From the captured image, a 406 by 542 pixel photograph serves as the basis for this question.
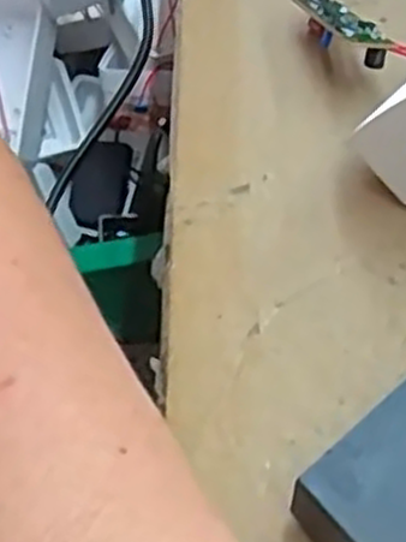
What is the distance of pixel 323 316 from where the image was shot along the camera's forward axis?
0.218 m

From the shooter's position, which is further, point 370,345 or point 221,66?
point 221,66

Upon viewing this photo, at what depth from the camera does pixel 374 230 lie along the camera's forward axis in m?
0.233

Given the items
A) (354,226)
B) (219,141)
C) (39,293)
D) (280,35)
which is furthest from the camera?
(280,35)

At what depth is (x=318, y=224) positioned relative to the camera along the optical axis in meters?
0.236

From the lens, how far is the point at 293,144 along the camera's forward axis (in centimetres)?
25.5

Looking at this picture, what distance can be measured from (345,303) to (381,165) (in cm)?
3.9

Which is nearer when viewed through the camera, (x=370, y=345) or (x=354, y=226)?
(x=370, y=345)

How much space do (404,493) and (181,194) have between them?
10.7cm

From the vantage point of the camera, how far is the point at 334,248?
9.08 inches

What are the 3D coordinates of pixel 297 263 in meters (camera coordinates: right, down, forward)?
(0.024, -0.002, 0.228)

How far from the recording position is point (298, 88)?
272 mm

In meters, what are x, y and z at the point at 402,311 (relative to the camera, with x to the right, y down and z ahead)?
(0.049, 0.010, 0.217)

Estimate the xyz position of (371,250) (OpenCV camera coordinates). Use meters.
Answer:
(0.044, -0.005, 0.229)

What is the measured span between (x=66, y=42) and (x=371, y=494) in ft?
1.342

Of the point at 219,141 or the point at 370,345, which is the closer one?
the point at 370,345

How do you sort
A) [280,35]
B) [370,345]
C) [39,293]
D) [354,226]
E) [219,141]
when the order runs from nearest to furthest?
[39,293]
[370,345]
[354,226]
[219,141]
[280,35]

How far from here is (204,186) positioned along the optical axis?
0.247 meters

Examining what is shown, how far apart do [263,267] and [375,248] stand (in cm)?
3.0

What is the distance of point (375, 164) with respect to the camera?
0.231m

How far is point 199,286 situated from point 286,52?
0.098 m

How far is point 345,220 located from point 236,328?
0.144 ft

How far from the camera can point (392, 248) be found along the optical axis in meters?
0.229
